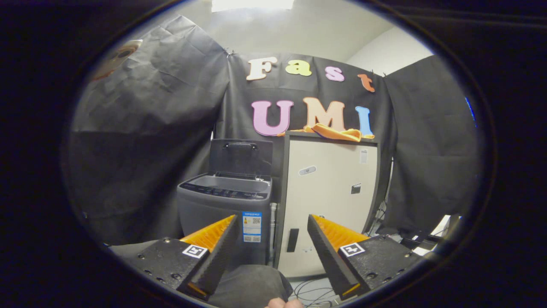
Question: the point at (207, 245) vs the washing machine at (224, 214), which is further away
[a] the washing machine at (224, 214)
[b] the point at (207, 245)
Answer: [a] the washing machine at (224, 214)

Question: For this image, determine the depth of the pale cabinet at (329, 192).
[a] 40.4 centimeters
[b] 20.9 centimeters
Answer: [a] 40.4 centimeters

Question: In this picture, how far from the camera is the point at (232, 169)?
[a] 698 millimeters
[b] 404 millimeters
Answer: [a] 698 millimeters

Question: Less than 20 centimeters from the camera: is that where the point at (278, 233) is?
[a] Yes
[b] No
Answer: [b] No

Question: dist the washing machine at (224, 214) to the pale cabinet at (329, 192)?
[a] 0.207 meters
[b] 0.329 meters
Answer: [b] 0.329 meters

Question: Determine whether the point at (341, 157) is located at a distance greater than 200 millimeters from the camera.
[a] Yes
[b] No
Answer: [a] Yes

